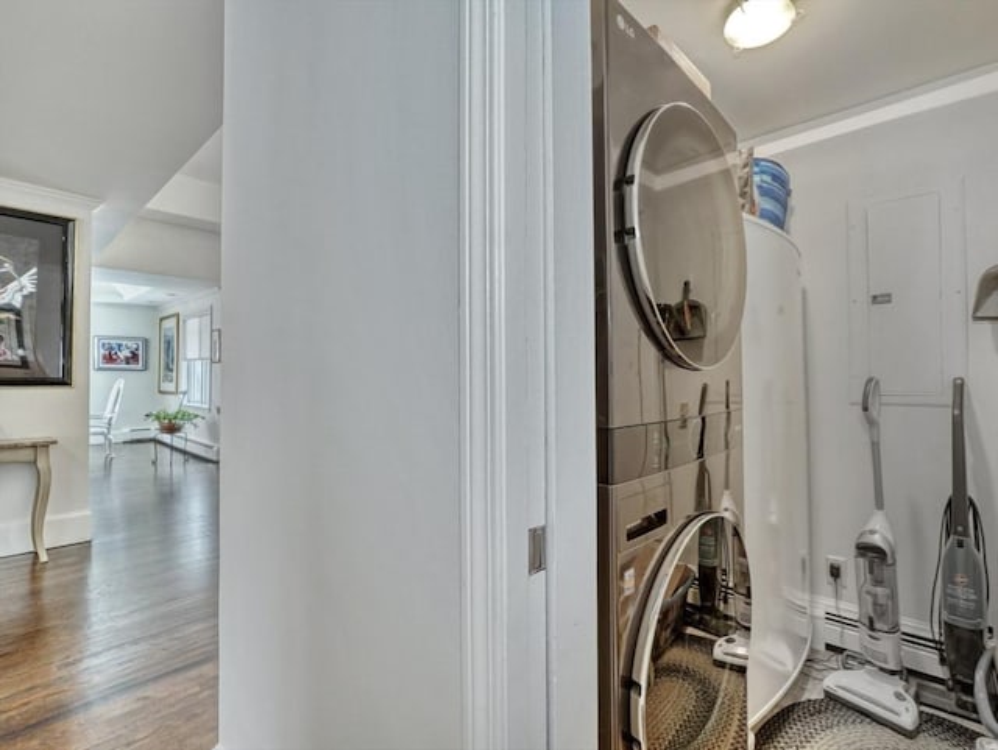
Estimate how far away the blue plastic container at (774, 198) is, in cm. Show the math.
Endpoints: (771, 159), (773, 226)
Actual size ≈ 23.0 cm
Apparent size = sqrt((773 - 771)^2 + (226 - 159)^2) = 67 px
Focal length ≈ 520 px
Distance from the camera = focal length * actual size / apparent size = 520 * 23.0 / 67 = 178.5 cm
